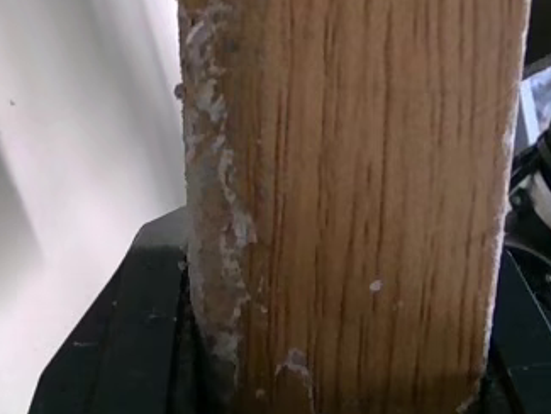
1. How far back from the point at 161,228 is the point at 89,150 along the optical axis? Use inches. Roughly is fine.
Around 5 inches, I think.
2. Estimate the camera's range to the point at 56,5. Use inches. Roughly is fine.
Looks like 8 inches.
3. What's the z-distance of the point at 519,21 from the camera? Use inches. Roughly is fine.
About 2 inches from the camera.
